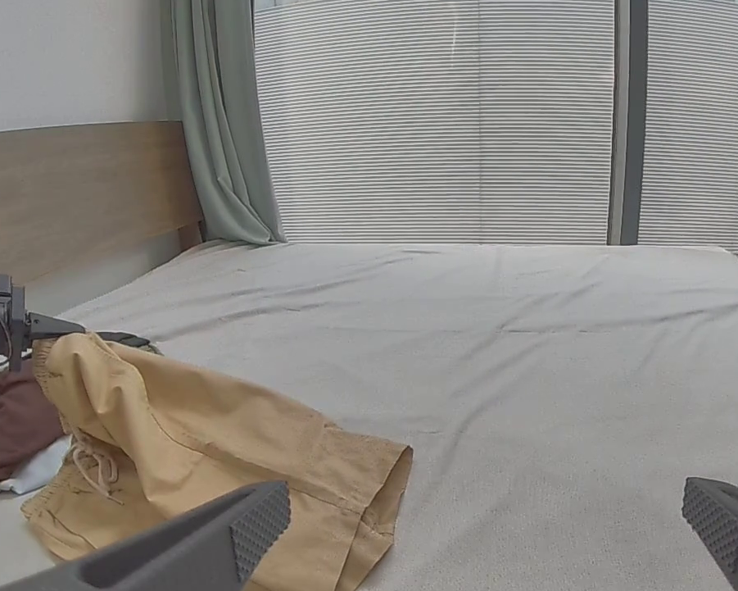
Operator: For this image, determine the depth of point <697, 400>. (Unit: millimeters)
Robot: It's about 479 mm away.
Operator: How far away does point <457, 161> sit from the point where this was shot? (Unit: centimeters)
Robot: Depth: 148.0 cm.
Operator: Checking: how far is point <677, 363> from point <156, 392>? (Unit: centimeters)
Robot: Straight line: 77.9 cm.
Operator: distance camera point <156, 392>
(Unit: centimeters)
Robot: Depth: 53.2 cm.
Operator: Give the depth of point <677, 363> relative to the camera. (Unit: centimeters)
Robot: Roughly 57.6 cm.
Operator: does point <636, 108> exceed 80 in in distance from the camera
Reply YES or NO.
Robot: NO
